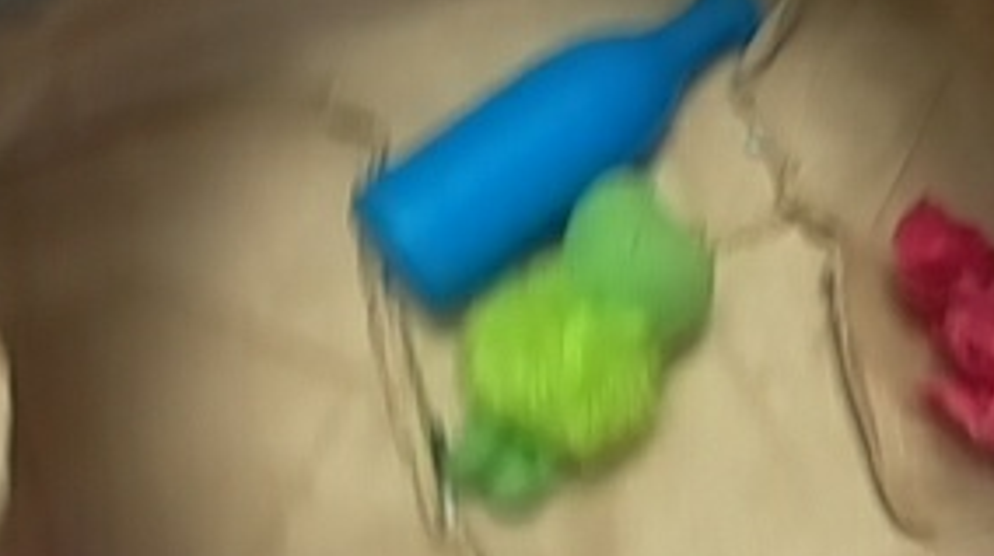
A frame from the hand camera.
Input: Tell me the width of the green plush in the real world. Report lengths in inches. Leave out the unit.
Output: 1.8
Input: How much is the distance from the green plush at x=568, y=347 to the blue plastic bottle at x=460, y=208 in inches? Leave out the unit.
Output: 1.6
Input: From the camera, how far is the blue plastic bottle in inches? Leave out the unit.
Output: 10.2
